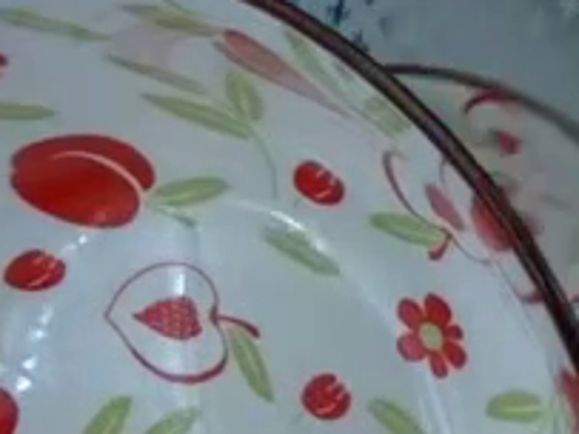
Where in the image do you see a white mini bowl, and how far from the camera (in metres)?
[129,344], 0.161 metres

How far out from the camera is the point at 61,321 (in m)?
0.16

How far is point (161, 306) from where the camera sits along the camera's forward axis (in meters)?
0.16

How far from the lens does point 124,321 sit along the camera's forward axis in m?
0.16

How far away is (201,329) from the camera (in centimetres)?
15.6

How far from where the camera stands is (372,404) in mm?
143

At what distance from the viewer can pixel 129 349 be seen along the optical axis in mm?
161

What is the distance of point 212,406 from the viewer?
156 mm

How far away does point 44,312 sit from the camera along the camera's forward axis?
16.4 cm

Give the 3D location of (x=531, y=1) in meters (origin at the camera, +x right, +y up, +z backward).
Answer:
(0.105, 0.094, -0.400)
